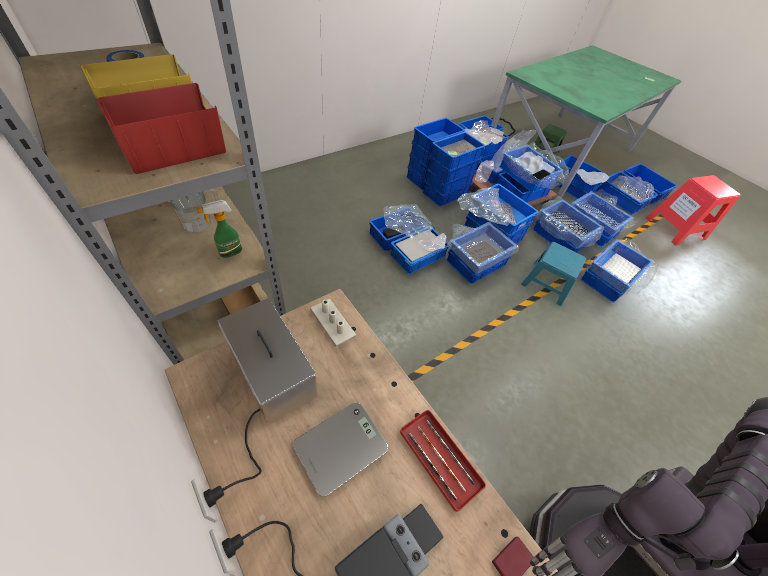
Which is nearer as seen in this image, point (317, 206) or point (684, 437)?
point (684, 437)

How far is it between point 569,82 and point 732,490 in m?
3.560

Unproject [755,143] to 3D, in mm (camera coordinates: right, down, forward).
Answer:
(3914, -1522, 3859)

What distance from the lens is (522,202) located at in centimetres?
283.4

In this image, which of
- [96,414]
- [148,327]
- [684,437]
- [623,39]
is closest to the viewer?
[96,414]

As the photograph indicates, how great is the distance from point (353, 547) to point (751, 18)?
553.5 cm

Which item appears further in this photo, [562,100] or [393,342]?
[562,100]

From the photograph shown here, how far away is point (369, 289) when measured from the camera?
8.242ft

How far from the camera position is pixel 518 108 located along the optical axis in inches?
179.05

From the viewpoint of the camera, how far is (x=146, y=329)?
116.3 centimetres

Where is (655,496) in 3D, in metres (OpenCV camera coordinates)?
(0.441, 0.339, 0.595)

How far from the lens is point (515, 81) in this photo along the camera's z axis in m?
3.235

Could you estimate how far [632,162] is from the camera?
4.000 m

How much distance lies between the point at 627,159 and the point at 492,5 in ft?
7.070

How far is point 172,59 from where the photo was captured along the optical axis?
1.073 meters

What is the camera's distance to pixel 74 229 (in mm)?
836

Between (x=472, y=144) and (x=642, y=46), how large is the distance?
3099 millimetres

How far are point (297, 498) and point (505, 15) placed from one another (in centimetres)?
440.8

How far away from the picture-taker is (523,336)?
7.881 ft

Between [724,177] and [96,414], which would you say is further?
[724,177]

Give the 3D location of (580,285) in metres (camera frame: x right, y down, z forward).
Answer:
(1.474, -0.019, 2.748)

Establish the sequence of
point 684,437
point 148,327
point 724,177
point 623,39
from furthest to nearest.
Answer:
point 623,39 > point 724,177 > point 684,437 > point 148,327

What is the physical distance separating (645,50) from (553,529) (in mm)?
5258
